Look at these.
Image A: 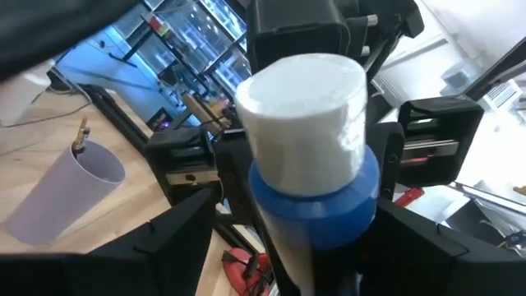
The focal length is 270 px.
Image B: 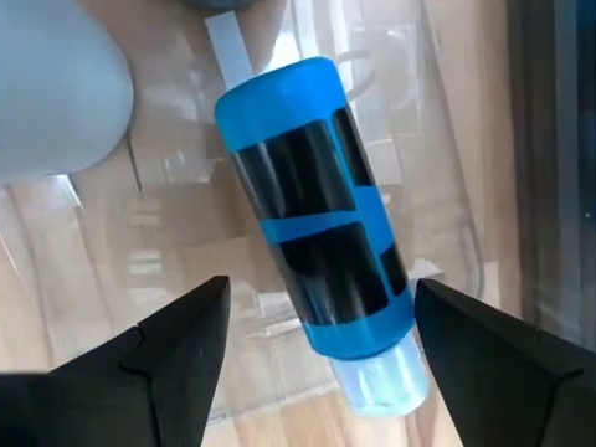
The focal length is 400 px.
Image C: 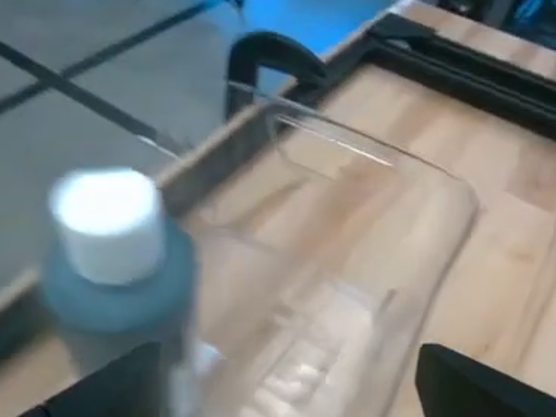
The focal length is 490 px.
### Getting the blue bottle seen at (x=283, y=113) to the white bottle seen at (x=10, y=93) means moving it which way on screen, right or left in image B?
left

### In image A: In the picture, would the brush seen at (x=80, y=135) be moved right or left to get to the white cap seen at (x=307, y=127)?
right

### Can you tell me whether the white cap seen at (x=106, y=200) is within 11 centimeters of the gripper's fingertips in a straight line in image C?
yep

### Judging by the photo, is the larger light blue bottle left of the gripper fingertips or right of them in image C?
left

